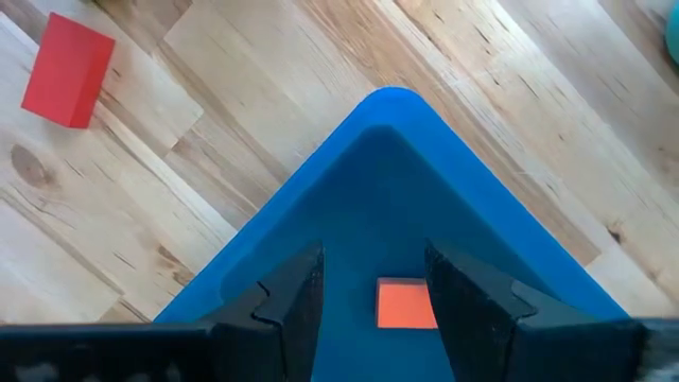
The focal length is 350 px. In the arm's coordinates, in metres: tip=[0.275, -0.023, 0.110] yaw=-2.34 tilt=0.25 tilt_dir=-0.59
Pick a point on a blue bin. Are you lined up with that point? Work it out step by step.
Blue bin: pixel (393, 191)
Spot straight below the gripper: (371, 198)
Error right in the picture ≈ 0.014 m
Error up in the picture ≈ 0.004 m
Picture right, in the arm's axes = (cos(yaw), sin(yaw)) = (cos(-2.34), sin(-2.34)) = (-0.696, -0.718)
Picture up, in the arm's axes = (-sin(yaw), cos(yaw)) = (0.718, -0.696)
Move = error right × picture right + error up × picture up = 0.014 × (-0.696, -0.718) + 0.004 × (0.718, -0.696) = (-0.007, -0.013) m
New position = tip + move = (0.275, -0.023) + (-0.007, -0.013) = (0.268, -0.036) m
Length of the move = √((-0.007)² + (-0.013)²) = 0.015 m
Lined up (within 0.02 m)? 0.015 < 0.02, so yes
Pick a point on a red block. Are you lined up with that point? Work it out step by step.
Red block: pixel (69, 70)
Spot straight below the gripper: (371, 198)
Error right in the picture ≈ -0.183 m
Error up in the picture ≈ 0.079 m
Picture right, in the arm's axes = (cos(yaw), sin(yaw)) = (cos(-2.34), sin(-2.34)) = (-0.696, -0.718)
Picture up, in the arm's axes = (-sin(yaw), cos(yaw)) = (0.718, -0.696)
Move = error right × picture right + error up × picture up = -0.183 × (-0.696, -0.718) + 0.079 × (0.718, -0.696) = (0.184, 0.076) m
New position = tip + move = (0.275, -0.023) + (0.184, 0.076) = (0.459, 0.053) m
Length of the move = √(0.184² + 0.076²) = 0.199 m
Lined up (within 0.02 m)? 0.199 ≥ 0.02, so no
